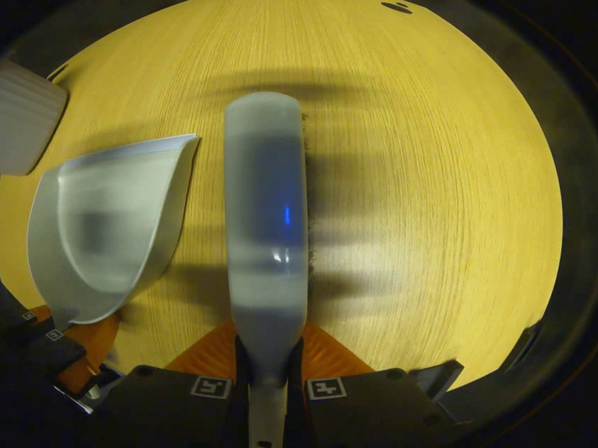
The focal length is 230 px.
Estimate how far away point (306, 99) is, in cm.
14.3
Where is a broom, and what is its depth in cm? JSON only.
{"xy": [267, 220], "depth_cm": 9.8}
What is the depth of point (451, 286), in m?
0.124
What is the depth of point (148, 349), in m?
0.168
